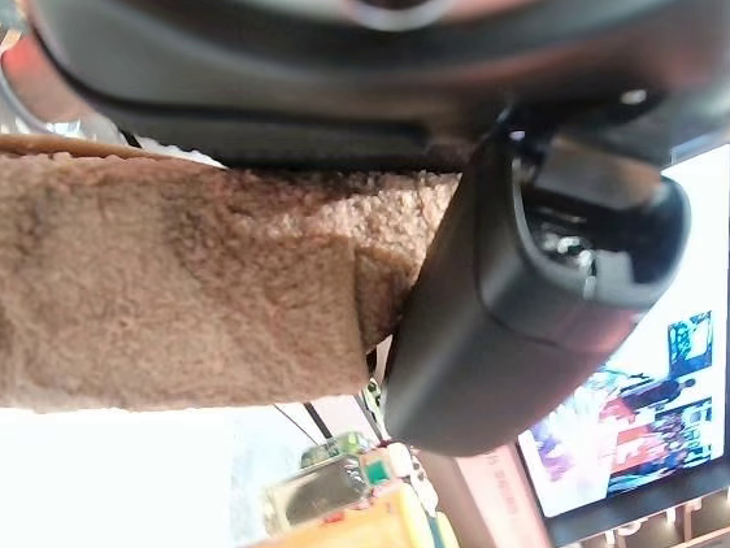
What's the depth to point (113, 251)?
Answer:
The camera is 92mm from point (113, 251).
What's the depth to point (83, 364)?
Answer:
The camera is 98mm from point (83, 364).
What's the depth to point (412, 311)?
Answer:
The camera is 78mm from point (412, 311).
What's the depth to point (247, 194)?
Answer:
The camera is 81mm from point (247, 194).
